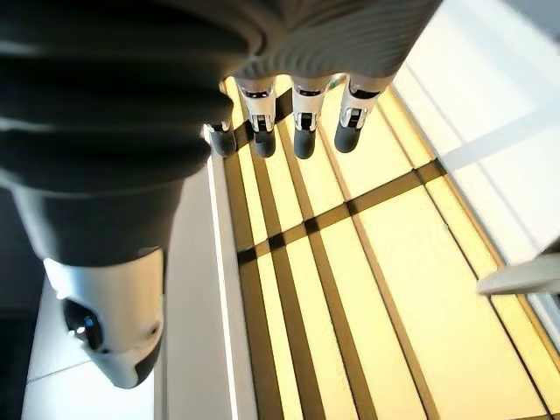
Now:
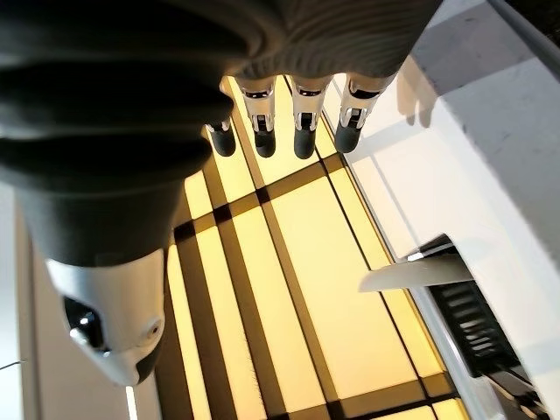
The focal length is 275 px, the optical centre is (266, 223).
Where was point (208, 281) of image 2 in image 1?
[299, 291]
